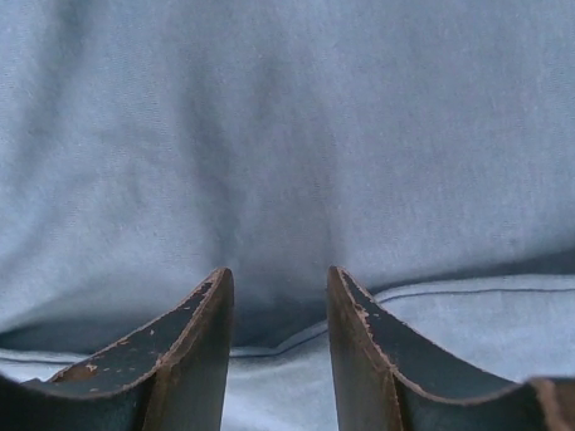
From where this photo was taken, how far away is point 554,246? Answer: About 14.8 centimeters from the camera.
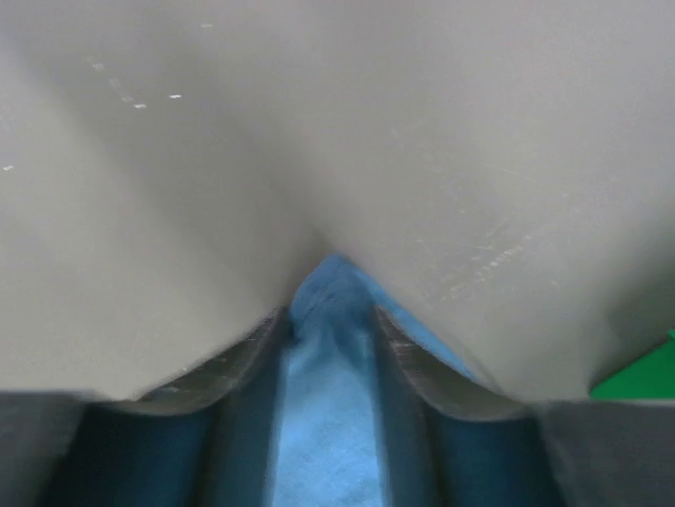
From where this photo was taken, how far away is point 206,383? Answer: About 8.0 centimeters from the camera.
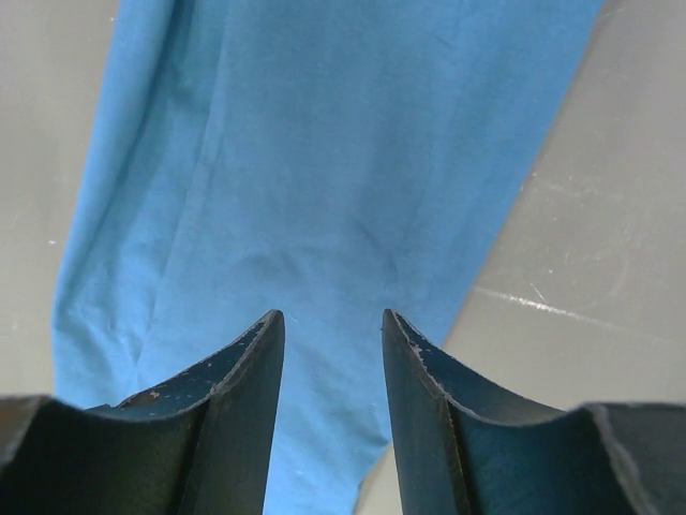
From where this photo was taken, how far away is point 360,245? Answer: About 20.1 centimeters from the camera.
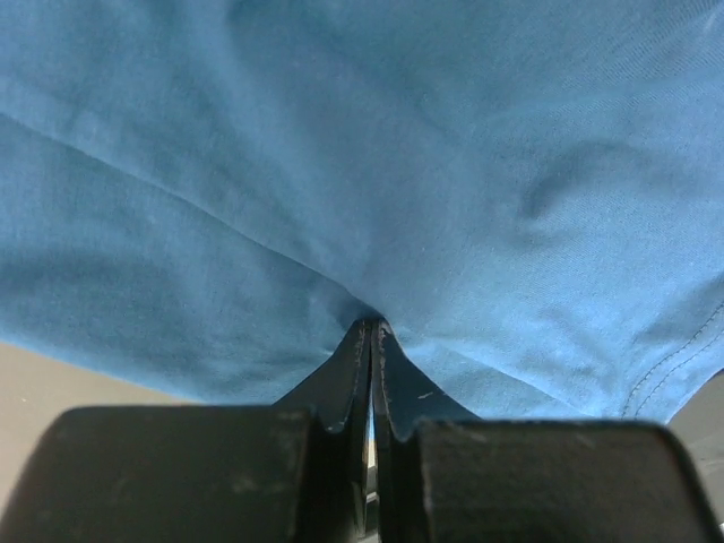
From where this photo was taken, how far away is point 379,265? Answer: About 13.3 centimeters from the camera.
